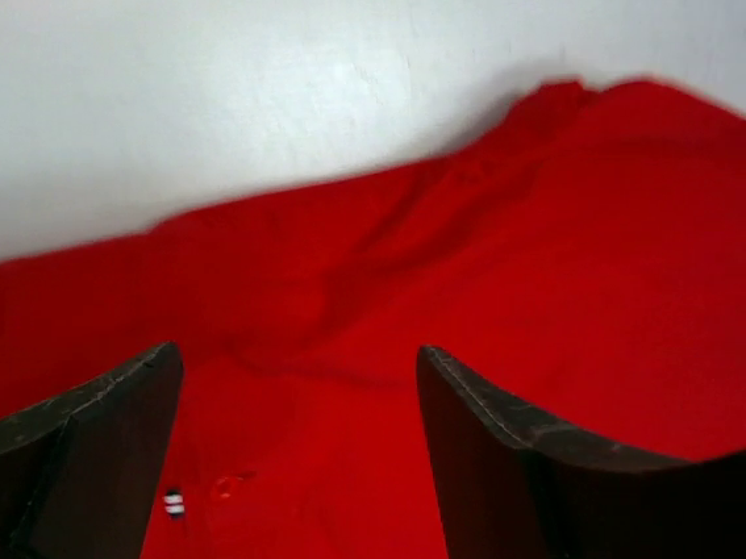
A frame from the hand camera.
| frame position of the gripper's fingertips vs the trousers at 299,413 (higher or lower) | higher |
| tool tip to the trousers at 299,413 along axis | 1.2 inches |
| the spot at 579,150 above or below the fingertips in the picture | above |
